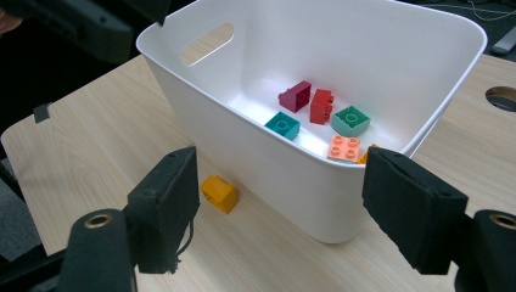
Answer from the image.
Q: width of the magenta brick at [296, 95], in cm?
A: 4.2
Q: How far is it from the pink brick at [343, 147] over to the magenta brick at [296, 95], in cm?
A: 9.2
Q: Which has the larger distance to the camera, the magenta brick at [296, 95] or the pink brick at [343, 147]?
A: magenta brick
Q: Find the distance between the yellow brick at [218, 194] and the camera. Give it in cm.
A: 26.8
